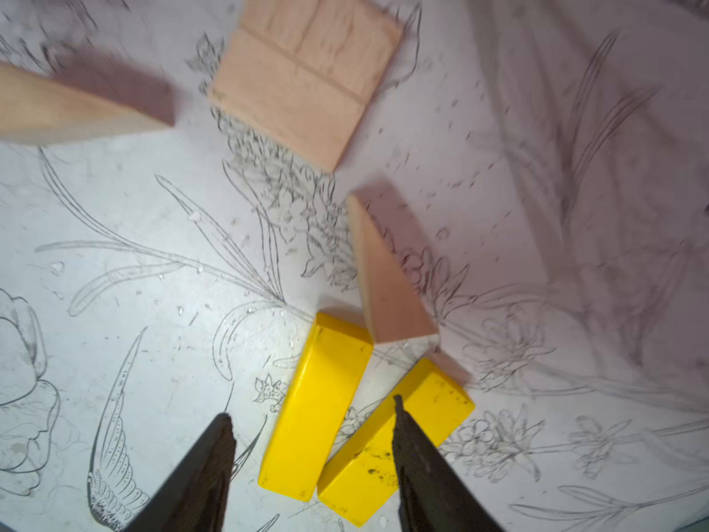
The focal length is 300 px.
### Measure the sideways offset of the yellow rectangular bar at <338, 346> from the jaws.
1.1 centimeters to the right

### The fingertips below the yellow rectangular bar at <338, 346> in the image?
yes

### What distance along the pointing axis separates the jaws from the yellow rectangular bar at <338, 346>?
4.8 centimeters

